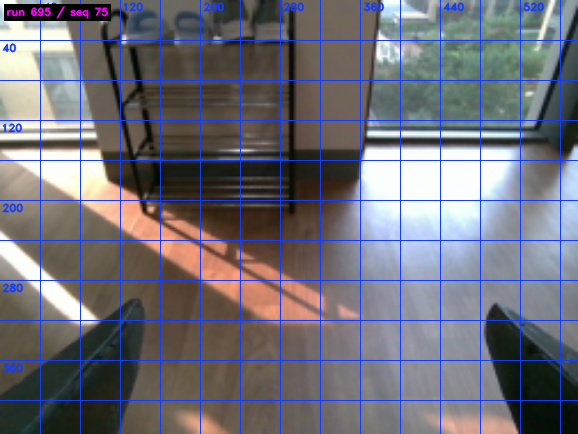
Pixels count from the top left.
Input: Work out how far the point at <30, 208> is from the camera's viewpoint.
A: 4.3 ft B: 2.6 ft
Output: A
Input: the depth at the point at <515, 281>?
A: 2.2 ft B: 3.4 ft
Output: B
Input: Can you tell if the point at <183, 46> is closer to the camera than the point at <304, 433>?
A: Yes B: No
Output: B
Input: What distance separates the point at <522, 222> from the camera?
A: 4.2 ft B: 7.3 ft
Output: A
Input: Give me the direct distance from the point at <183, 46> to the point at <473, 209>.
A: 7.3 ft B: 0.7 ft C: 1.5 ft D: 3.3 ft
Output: D
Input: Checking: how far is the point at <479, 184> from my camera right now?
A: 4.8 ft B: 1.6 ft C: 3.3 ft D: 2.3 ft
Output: A
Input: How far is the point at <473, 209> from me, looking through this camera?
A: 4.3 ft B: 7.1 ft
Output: A
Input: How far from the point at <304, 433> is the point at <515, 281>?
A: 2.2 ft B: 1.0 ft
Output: A
